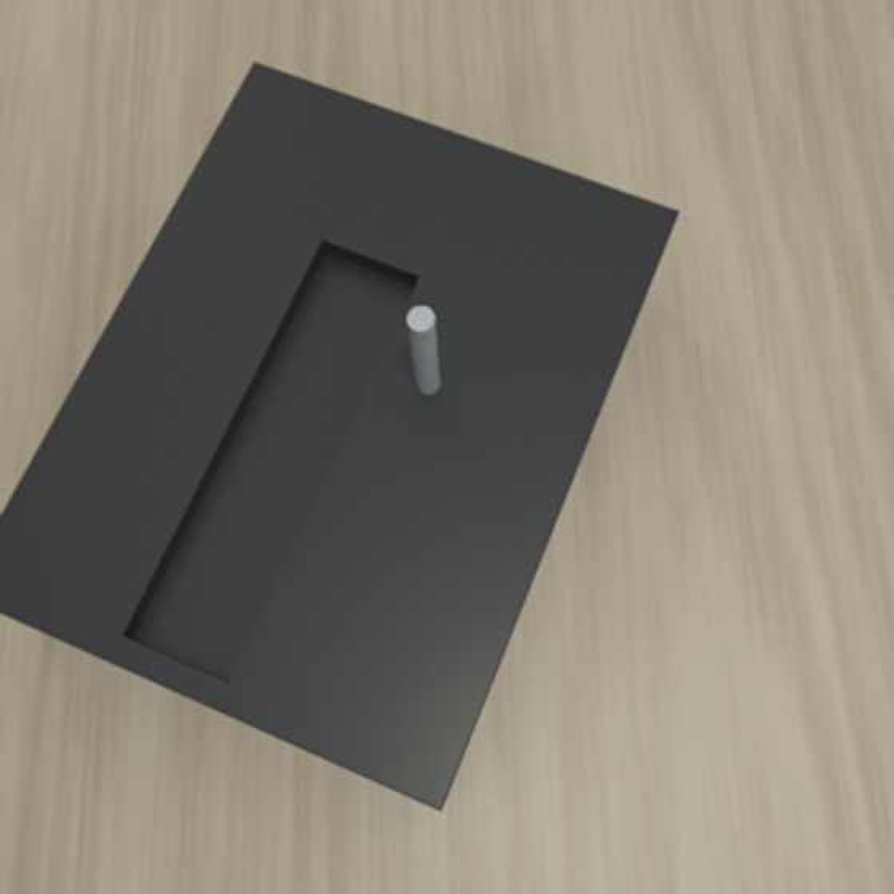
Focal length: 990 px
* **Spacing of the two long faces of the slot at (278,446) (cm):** 2.9
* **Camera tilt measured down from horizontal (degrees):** 73
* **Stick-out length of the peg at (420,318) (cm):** 4.0
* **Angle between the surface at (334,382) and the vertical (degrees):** 90
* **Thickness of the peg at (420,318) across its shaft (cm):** 0.6
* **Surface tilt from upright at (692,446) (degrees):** 90
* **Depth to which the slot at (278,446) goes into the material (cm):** 0.8
